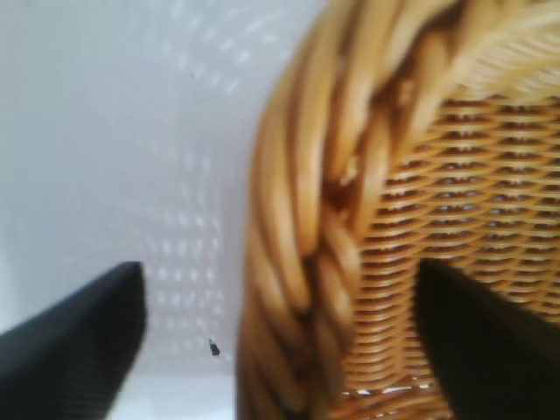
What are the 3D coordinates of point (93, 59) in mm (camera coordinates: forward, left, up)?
(114, 48, 35)

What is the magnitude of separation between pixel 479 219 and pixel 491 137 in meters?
0.03

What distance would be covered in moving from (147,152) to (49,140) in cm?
2.4

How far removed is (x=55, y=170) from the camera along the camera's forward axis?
0.401ft

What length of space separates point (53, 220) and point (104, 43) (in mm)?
51

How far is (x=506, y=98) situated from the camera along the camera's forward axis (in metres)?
0.14

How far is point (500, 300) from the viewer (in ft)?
0.31

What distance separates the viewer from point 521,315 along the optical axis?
8.8cm

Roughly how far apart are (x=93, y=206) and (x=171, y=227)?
23mm

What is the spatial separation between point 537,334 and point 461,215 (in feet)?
0.26

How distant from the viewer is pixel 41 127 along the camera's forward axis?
11.7 centimetres

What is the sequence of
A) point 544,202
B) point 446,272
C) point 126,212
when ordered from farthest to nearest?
point 544,202, point 126,212, point 446,272

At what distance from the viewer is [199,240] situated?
0.14 m

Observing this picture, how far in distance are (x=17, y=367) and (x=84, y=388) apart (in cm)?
2.4

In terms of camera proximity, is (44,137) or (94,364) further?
(44,137)

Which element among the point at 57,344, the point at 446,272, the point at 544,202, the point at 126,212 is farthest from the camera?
the point at 544,202

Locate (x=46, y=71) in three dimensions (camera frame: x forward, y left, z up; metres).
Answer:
(0.113, 0.059, 0.032)

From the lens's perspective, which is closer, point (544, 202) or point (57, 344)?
point (57, 344)

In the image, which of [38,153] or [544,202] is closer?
[38,153]

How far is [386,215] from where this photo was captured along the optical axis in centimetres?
14.8

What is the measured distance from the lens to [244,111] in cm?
13.0

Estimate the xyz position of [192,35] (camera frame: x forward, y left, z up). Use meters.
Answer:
(0.119, 0.024, 0.043)

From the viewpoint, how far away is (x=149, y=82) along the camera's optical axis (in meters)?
0.12
